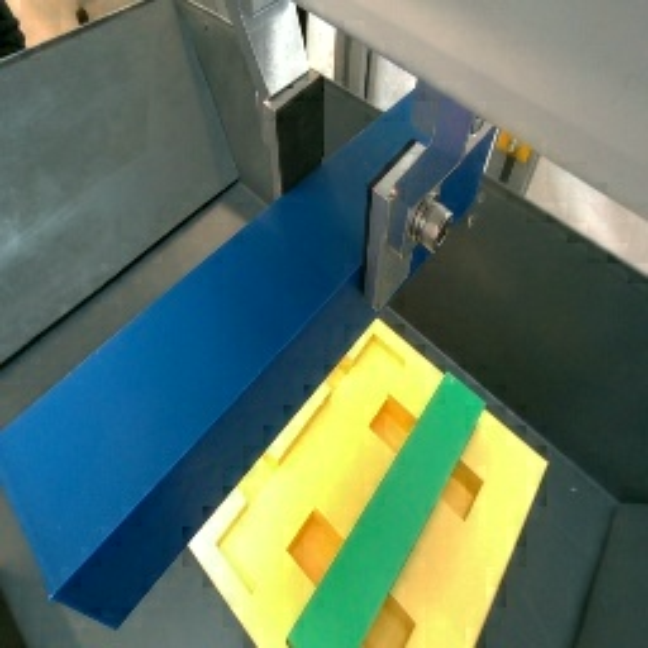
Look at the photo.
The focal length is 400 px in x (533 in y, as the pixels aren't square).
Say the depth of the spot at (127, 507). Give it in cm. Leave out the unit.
9.9

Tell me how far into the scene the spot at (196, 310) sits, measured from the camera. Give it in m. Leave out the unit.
0.131

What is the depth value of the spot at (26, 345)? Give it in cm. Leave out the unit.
43.1

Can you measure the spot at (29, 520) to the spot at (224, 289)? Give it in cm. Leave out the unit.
7.2

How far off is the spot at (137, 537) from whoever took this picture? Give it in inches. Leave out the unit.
4.2

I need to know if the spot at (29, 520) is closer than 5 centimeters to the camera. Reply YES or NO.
NO

